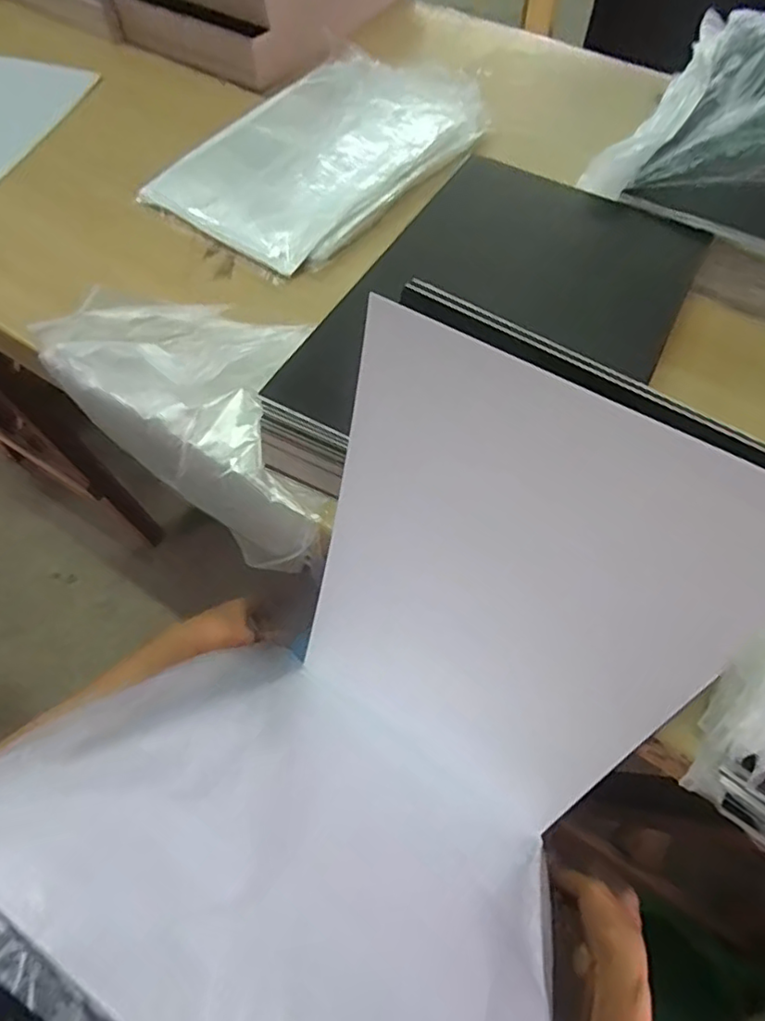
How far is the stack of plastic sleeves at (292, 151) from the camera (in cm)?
67.1
